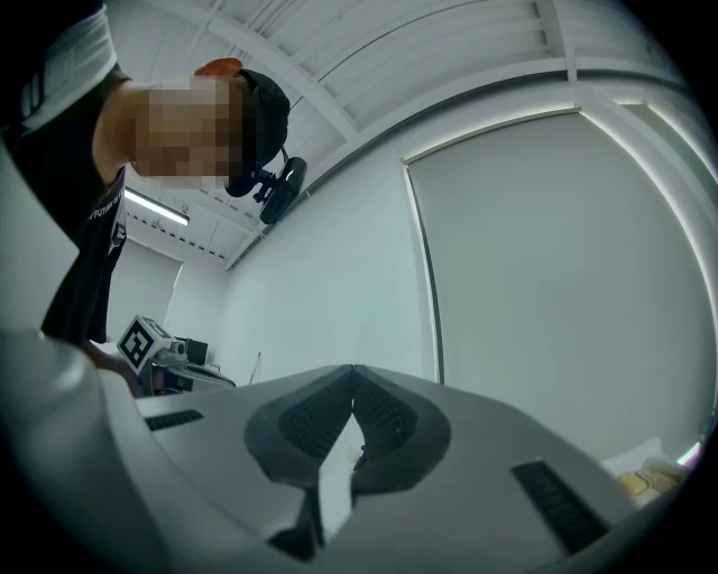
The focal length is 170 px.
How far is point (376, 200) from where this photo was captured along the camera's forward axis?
948mm

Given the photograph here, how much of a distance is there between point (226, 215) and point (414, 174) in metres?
2.30

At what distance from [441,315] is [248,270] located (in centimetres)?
250.9

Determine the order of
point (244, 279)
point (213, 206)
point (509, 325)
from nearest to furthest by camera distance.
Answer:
point (509, 325) → point (213, 206) → point (244, 279)

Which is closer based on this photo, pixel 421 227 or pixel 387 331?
pixel 387 331

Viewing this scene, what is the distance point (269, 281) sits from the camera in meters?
1.52

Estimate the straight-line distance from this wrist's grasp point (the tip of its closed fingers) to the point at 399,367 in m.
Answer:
0.53

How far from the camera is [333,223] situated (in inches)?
44.86

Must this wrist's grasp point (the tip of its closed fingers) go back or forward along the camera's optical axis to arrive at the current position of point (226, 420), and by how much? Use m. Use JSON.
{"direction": "back", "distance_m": 0.064}

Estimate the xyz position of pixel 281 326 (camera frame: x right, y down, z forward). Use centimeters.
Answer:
(-55.6, 30.1, 113.5)

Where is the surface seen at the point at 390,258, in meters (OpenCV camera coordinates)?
(0.145, -0.119, 0.743)

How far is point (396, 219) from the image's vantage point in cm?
80.0

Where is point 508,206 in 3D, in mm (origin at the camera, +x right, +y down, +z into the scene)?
(710, -370, 603)

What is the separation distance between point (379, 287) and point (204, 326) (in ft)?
11.74

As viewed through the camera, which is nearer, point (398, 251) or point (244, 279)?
point (398, 251)

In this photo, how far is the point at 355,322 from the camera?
746 millimetres

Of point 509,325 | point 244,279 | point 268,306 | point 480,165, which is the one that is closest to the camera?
point 509,325

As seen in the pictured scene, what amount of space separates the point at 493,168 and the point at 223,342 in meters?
3.48

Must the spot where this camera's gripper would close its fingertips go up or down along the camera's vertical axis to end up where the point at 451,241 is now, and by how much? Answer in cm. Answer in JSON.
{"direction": "up", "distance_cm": 26.4}

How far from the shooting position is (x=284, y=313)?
3.804 feet

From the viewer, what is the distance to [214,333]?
260.5 centimetres

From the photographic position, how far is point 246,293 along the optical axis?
76.53 inches

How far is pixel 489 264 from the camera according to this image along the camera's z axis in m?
0.61

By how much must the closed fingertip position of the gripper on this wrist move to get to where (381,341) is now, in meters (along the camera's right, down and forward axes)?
(0.098, 0.166, 0.529)

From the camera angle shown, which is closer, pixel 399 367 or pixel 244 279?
pixel 399 367

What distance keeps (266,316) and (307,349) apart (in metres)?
0.69

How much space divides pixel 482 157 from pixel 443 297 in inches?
35.73
